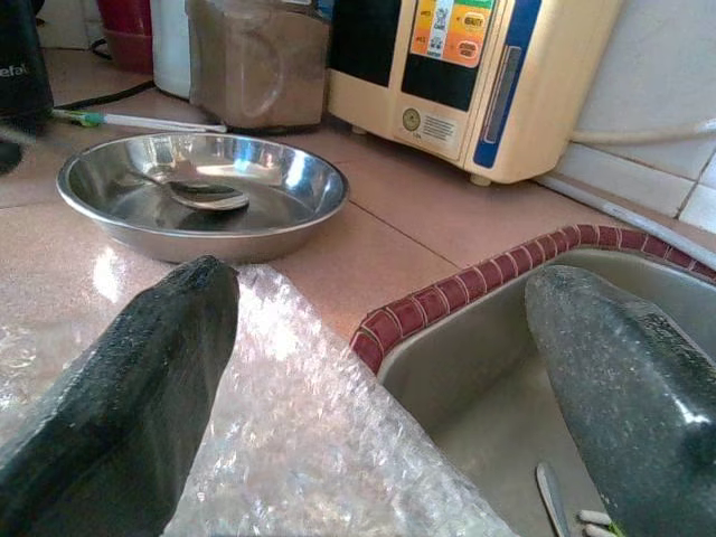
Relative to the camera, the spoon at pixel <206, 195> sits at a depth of 11.2 inches.
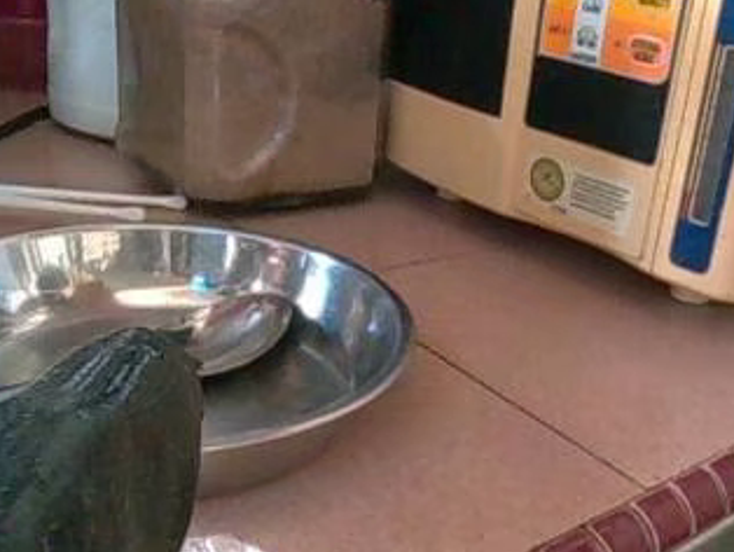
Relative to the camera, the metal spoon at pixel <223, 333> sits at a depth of 12.5 inches.
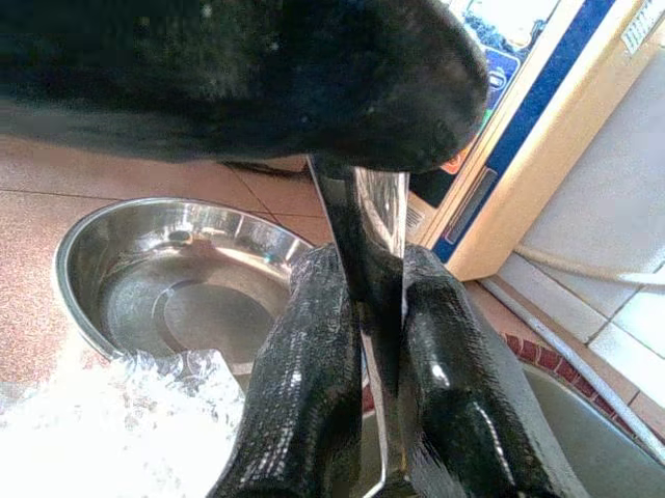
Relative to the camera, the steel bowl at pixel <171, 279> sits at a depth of 9.3 inches.
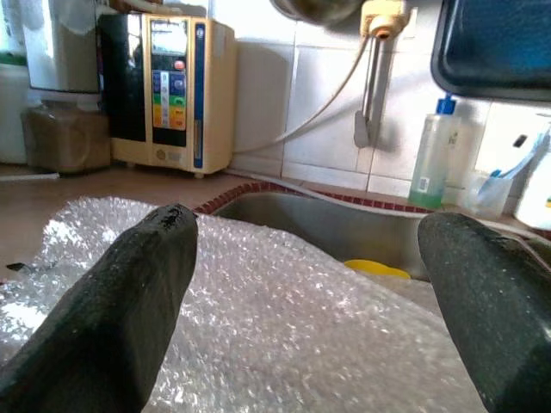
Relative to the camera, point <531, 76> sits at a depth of 21.4 inches.
